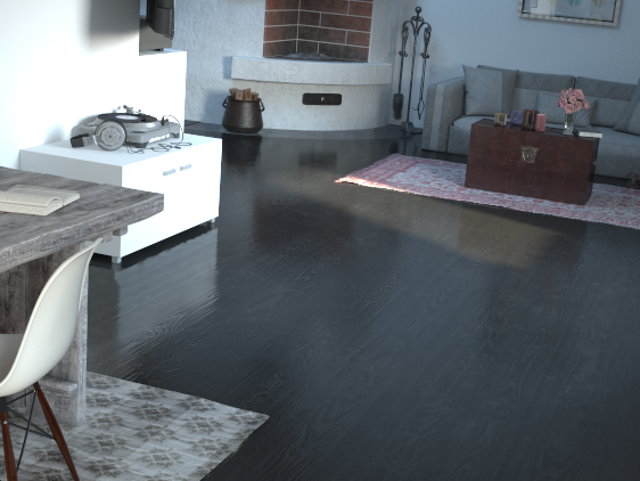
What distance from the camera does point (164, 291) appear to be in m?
4.82

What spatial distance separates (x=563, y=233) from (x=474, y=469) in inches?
138

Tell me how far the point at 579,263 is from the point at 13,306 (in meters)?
3.52

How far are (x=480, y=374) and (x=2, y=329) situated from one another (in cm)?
185

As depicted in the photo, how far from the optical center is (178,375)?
3870 millimetres

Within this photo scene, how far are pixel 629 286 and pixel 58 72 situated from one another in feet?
10.8

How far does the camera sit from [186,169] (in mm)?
5602

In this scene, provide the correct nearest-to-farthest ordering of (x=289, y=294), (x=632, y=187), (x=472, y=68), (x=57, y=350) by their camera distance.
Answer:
(x=57, y=350) → (x=289, y=294) → (x=632, y=187) → (x=472, y=68)

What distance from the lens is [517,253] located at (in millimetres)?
5951

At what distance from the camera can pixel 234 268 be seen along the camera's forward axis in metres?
5.25

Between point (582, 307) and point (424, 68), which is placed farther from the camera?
point (424, 68)

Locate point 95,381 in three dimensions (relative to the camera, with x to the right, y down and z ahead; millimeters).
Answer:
(-823, 516, 3751)

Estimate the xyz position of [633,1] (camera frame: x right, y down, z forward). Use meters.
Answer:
(2.97, -2.26, 9.43)

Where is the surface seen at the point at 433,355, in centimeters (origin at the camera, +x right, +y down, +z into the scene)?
(48, 48, 426)

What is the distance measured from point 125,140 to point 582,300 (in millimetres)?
2545

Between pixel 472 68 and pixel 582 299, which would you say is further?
pixel 472 68

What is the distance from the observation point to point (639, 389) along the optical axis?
4059 millimetres

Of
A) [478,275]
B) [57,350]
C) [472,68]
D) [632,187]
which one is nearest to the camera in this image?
[57,350]

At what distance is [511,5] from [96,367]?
7141 millimetres

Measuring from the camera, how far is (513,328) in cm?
465

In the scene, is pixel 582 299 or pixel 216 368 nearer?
pixel 216 368

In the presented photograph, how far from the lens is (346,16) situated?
9.94 meters

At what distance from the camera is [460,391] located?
391cm
